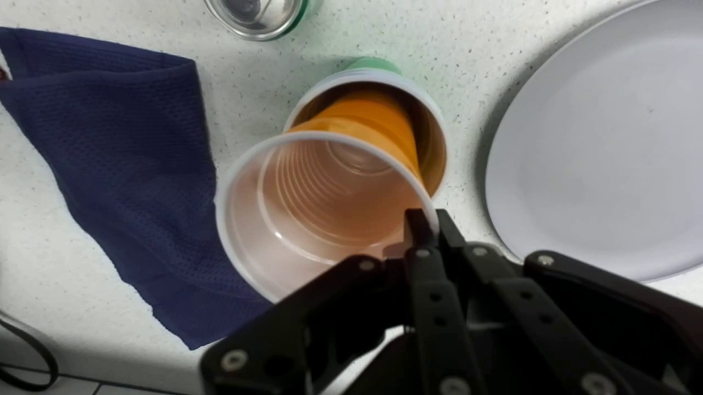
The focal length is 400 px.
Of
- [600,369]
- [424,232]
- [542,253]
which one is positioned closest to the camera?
[600,369]

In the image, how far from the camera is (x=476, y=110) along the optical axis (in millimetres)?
329

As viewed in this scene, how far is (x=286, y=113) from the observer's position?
339 mm

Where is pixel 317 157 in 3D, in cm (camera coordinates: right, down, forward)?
(-2.2, -2.5, 24.7)

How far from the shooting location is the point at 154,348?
50.3 cm

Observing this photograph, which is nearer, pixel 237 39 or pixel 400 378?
pixel 400 378

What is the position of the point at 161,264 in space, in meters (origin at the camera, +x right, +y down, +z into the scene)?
(-0.194, 0.067, 0.406)

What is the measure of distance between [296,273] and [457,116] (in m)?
0.20

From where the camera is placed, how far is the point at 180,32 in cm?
31.1

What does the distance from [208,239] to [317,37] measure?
0.692 ft

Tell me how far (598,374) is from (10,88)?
0.43m

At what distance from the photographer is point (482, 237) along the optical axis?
15.32 inches

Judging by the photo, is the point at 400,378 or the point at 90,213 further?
the point at 90,213

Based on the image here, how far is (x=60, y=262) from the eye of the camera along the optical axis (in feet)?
1.45

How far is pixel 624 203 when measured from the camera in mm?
354

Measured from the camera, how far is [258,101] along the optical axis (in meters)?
0.34

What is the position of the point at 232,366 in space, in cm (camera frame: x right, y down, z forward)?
(-2.5, 3.5, 8.4)

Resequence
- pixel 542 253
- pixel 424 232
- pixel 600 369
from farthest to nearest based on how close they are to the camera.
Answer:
pixel 424 232 → pixel 542 253 → pixel 600 369

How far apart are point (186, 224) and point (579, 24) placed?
0.36m

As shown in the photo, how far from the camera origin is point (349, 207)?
23.5 centimetres

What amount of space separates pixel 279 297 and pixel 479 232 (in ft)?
0.85

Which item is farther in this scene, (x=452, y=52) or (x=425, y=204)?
(x=452, y=52)

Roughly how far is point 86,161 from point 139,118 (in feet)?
0.21
